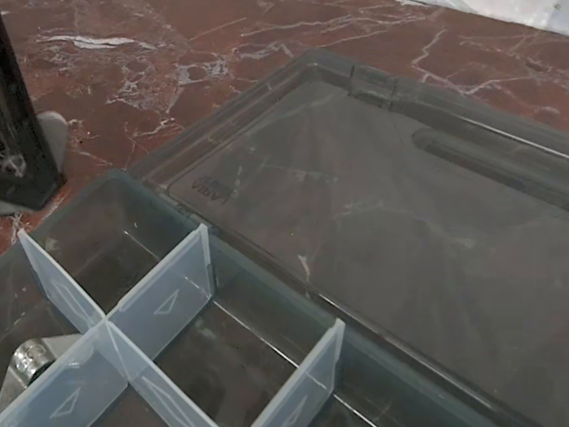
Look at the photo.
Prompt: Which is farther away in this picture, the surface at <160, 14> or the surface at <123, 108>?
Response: The surface at <160, 14>.

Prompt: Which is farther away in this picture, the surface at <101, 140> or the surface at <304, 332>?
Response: The surface at <101, 140>.

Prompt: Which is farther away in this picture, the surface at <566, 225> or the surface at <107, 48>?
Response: The surface at <107, 48>.

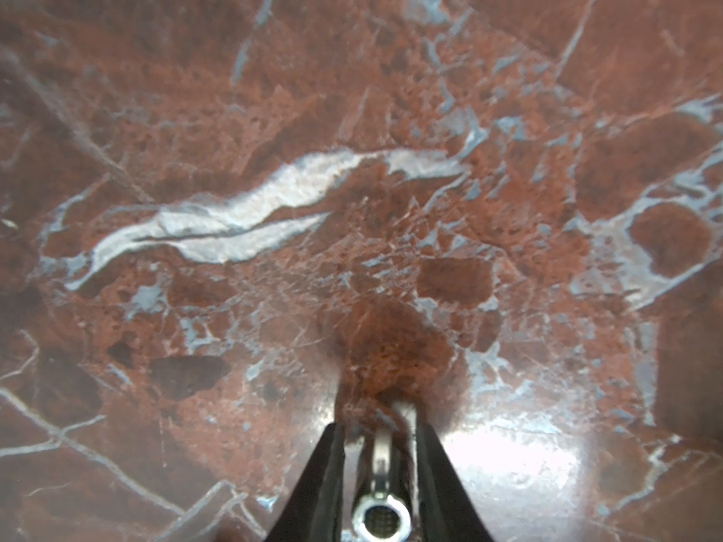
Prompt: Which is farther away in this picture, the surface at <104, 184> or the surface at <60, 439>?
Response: The surface at <60, 439>.

